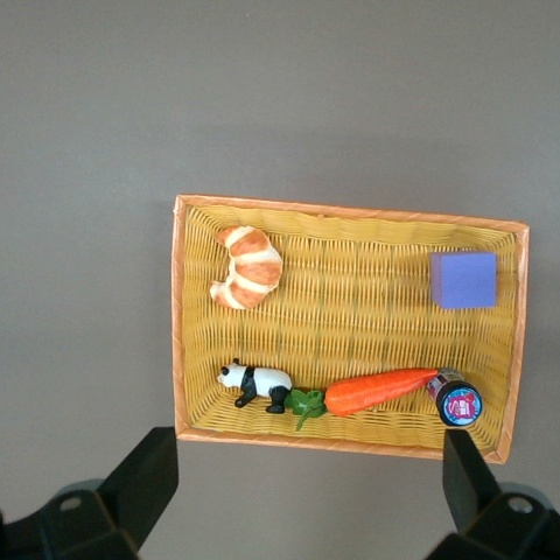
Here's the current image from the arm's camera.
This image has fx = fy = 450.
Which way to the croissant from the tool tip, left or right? left
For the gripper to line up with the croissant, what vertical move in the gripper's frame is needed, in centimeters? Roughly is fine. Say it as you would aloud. five centimetres up
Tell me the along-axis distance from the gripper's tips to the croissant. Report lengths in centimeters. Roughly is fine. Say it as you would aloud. thirty-five centimetres
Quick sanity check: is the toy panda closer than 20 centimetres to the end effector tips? no
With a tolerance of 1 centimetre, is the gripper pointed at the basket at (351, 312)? no
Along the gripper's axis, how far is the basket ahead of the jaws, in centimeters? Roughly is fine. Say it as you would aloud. forty-one centimetres
